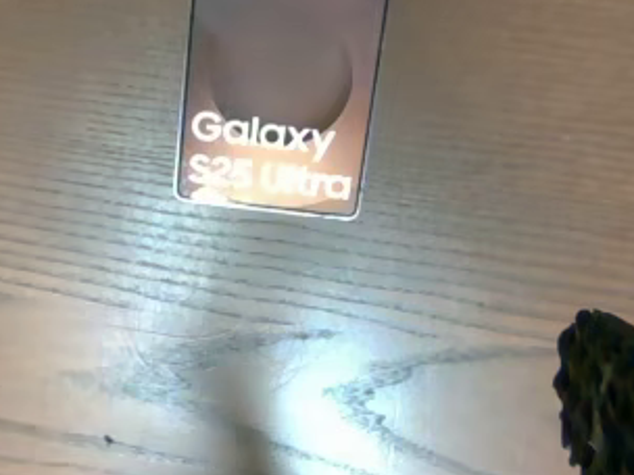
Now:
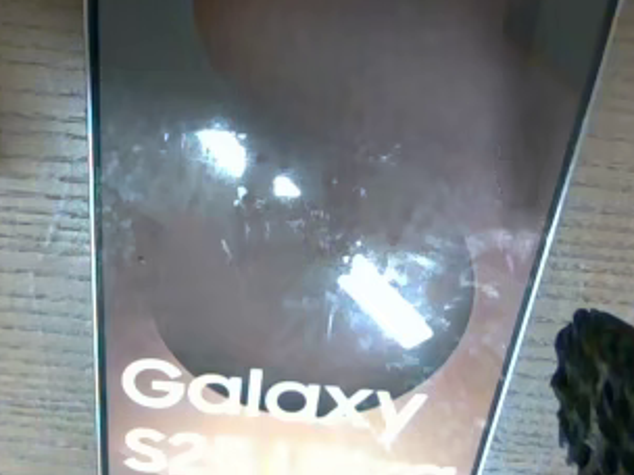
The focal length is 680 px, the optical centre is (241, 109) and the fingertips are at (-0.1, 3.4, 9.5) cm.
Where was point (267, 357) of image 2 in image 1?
[261, 109]
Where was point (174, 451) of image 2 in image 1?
[214, 168]
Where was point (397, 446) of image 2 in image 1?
[322, 164]
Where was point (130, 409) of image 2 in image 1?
[194, 142]
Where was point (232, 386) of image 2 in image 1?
[244, 127]
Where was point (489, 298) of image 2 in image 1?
[359, 76]
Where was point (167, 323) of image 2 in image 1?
[216, 90]
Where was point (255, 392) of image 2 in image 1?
[255, 131]
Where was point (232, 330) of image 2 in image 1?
[245, 94]
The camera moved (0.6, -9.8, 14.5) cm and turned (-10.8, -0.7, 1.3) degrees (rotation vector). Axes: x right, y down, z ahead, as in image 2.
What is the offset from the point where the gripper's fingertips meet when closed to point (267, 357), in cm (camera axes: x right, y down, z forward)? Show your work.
Match in image 1: (261, 109)
Lens distortion: small
Without the rotation = (261, 109) rotated by (10.8, 0.7, -1.3) degrees = (268, -21)
Disparity in y = -21 − 357 = -378 px
Pixels from centre = -21 − 109 = -130 px
Depth = (focal length × move down − pixels from centre × move ahead) / disparity = (680 × (-9.8) − (-130) × 14.5) / (-378) = (-6664 − (-1885)) / (-378) = -4779 / (-378) = 12.6 cm
Right of the camera = (x − centre x) × depth / focal length = (267 − 241) × 12.6 / 680 = 0.5 cm
Down from the camera = (y − centre y) × depth / focal length = (357 − 109) × 12.6 / 680 = 4.6 cm
Offset = (right, down, depth) − fingertips = (0.5, 4.6, 12.6) − (-0.1, 3.4, 9.5) = (0.6, 1.2, 3.1) cm
Between the fingers? no
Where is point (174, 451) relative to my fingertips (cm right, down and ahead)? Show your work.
Match in image 1: (214, 168)
Lens distortion: small
Without the rotation = (214, 168) rotated by (10.8, 0.7, -1.3) degrees = (222, 40)
Disparity in y = 40 − 451 = -411 px
Pixels from centre = 40 − 109 = -69 px
Depth = (focal length × move down − pixels from centre × move ahead) / disparity = (680 × (-9.8) − (-69) × 14.5) / (-411) = (-6664 − (-1000.5)) / (-411) = -5663.5 / (-411) = 13.8 cm
Right of the camera = (x − centre x) × depth / focal length = (174 − 241) × 13.8 / 680 = -1.4 cm
Down from the camera = (y − centre y) × depth / focal length = (451 − 109) × 13.8 / 680 = 6.9 cm
Offset = (right, down, depth) − fingertips = (-1.4, 6.9, 13.8) − (-0.1, 3.4, 9.5) = (-1.3, 3.5, 4.3) cm
Between the fingers? no
